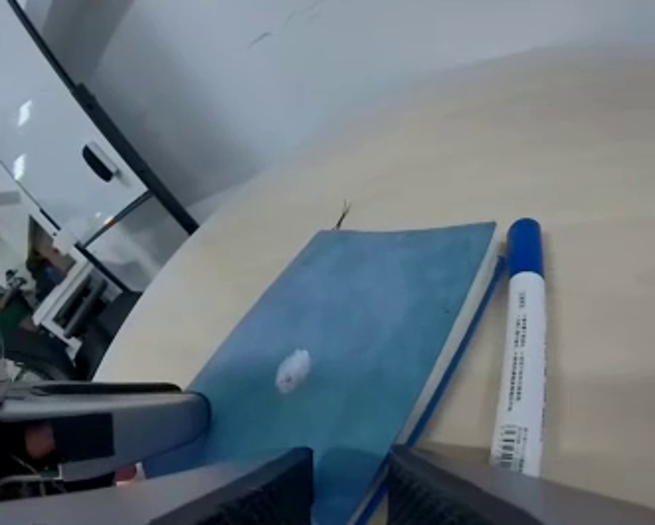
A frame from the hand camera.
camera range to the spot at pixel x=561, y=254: 130 mm
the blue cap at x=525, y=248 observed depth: 128 mm
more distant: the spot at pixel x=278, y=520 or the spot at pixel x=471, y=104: the spot at pixel x=471, y=104
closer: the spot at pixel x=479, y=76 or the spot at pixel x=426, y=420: the spot at pixel x=426, y=420
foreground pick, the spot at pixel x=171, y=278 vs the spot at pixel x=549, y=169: the spot at pixel x=549, y=169
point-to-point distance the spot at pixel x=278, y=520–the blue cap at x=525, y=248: 153 mm
